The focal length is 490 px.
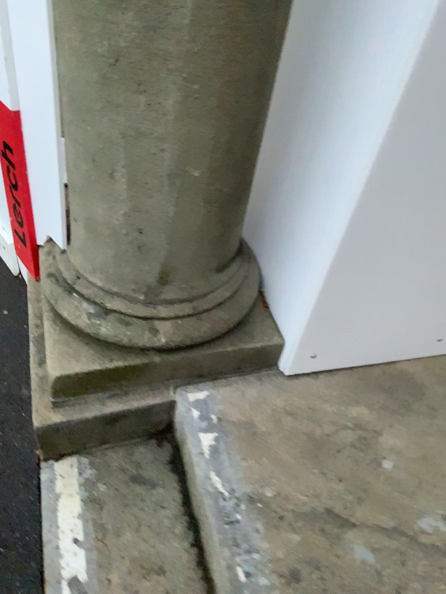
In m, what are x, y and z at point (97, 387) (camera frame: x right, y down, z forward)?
(-0.30, 0.23, 1.17)

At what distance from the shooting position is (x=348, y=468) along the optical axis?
1.13 m

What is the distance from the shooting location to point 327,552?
988 mm

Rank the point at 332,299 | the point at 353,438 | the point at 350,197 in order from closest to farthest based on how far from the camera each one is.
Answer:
the point at 350,197, the point at 332,299, the point at 353,438

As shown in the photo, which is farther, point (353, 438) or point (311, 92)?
point (353, 438)

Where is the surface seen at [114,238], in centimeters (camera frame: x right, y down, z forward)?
(-23, -11, 102)

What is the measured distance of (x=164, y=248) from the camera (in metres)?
1.01

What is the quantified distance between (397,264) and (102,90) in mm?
692

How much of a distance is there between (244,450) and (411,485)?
0.39 metres

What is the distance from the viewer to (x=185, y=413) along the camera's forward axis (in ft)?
3.85

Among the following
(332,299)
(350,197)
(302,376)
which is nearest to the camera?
(350,197)

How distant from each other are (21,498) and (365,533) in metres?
0.79

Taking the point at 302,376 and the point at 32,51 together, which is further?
the point at 302,376

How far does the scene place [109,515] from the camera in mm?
1133

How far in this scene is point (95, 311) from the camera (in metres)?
1.11

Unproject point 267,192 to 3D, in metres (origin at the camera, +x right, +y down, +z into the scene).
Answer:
(0.12, -0.25, 1.27)

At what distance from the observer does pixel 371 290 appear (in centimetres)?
110

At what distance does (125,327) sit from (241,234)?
48 centimetres

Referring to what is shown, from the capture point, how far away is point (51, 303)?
1.16 meters

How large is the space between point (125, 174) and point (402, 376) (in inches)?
36.0

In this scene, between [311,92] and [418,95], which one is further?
[311,92]

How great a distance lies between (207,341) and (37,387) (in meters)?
0.41

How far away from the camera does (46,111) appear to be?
0.99 metres
